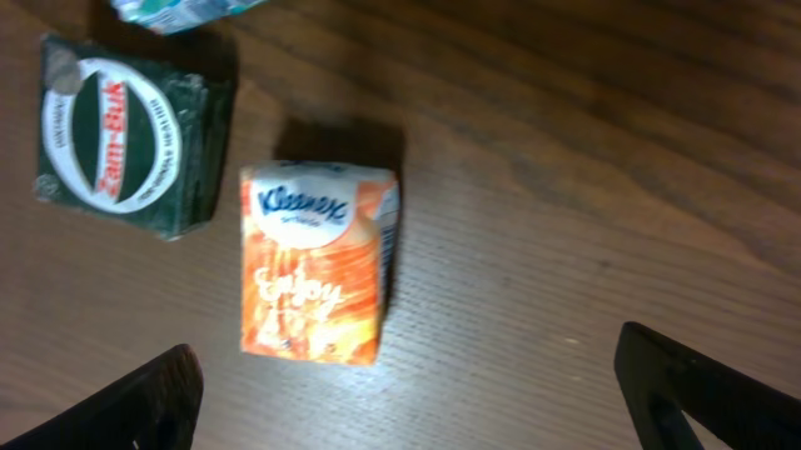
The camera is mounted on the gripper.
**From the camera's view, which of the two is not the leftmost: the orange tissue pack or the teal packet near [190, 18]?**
The orange tissue pack.

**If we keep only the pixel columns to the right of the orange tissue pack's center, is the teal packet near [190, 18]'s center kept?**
No.

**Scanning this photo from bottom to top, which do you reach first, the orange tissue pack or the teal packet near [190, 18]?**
The orange tissue pack.

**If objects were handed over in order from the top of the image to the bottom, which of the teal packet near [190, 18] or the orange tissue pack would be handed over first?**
The teal packet.

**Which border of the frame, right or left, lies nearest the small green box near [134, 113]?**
Left.

